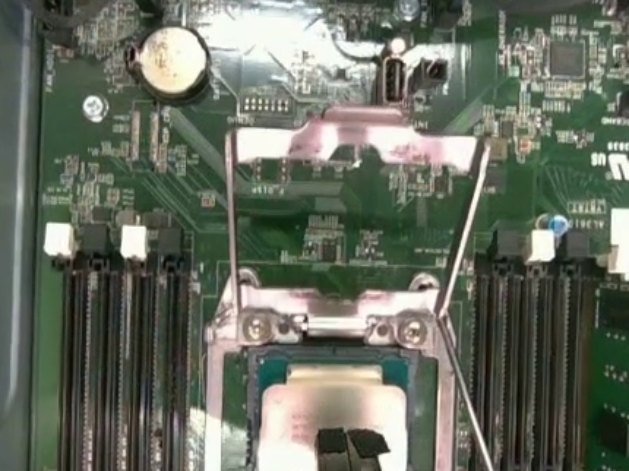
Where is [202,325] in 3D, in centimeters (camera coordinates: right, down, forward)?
(-3.4, 2.7, 17.5)

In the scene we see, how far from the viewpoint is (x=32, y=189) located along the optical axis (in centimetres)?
17.2

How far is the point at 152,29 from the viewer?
0.170 metres

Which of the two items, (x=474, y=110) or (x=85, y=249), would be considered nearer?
(x=85, y=249)

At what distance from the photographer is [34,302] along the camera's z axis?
0.563 ft

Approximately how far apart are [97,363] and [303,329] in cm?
6.2

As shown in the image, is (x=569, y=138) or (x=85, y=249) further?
(x=569, y=138)

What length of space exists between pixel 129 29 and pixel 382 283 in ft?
0.359

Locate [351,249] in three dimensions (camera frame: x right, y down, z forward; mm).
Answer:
(11, 4, 179)

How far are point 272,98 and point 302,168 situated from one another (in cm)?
2.3

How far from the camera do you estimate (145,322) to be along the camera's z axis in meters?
0.173

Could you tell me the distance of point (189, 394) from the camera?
175 mm

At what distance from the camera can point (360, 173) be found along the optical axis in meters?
0.179

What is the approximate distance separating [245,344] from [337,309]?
0.029m

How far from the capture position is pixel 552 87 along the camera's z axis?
0.603 feet

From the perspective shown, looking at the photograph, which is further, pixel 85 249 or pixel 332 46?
pixel 332 46

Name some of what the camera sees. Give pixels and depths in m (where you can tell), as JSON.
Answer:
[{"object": "motherboard", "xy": [329, 228], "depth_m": 0.179}, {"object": "cpu cover", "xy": [351, 145]}]

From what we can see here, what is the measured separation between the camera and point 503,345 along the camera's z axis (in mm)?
180
